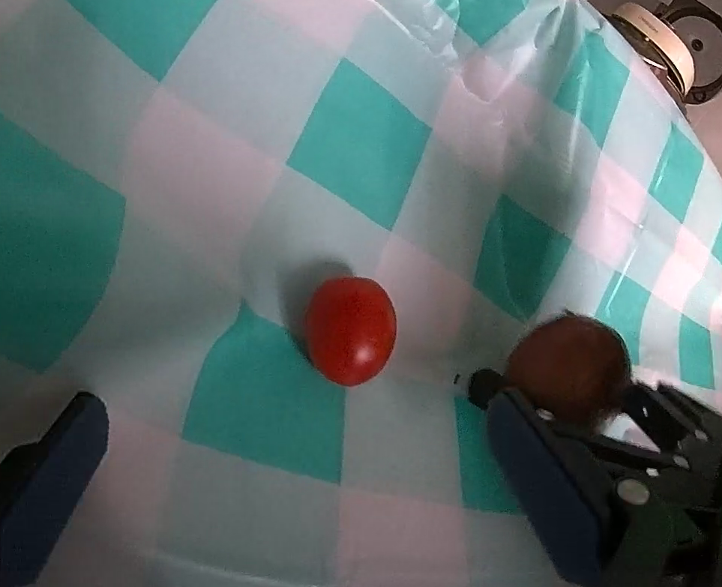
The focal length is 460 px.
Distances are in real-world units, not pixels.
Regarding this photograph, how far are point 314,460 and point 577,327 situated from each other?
13.4 centimetres

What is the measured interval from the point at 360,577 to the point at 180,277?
0.359 feet

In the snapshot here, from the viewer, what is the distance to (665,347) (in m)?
0.302

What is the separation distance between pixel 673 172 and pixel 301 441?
0.293 metres

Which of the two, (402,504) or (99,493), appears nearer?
(99,493)

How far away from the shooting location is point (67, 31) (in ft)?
0.319

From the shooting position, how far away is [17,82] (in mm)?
79

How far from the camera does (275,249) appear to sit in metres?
0.167

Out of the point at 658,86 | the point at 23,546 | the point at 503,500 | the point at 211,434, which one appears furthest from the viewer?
the point at 658,86

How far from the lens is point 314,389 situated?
0.161 metres

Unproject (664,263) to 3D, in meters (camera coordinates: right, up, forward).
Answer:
(0.225, 0.018, 0.286)

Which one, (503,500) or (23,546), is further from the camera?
(503,500)

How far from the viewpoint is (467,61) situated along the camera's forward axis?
203 mm

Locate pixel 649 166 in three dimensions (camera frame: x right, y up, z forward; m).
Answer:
(0.191, 0.078, 0.250)

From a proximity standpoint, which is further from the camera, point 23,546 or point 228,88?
point 228,88

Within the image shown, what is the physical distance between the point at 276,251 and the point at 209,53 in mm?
78

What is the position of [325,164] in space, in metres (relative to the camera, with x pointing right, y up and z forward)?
(-0.014, 0.051, 0.178)

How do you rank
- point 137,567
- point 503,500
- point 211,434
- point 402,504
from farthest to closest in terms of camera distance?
1. point 503,500
2. point 402,504
3. point 211,434
4. point 137,567

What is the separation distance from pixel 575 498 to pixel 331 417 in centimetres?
9.9

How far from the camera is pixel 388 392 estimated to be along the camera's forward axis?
18.1 cm

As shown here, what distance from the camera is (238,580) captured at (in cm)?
10.5

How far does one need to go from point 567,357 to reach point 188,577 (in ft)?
0.567

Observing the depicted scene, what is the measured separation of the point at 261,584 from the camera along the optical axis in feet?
0.354
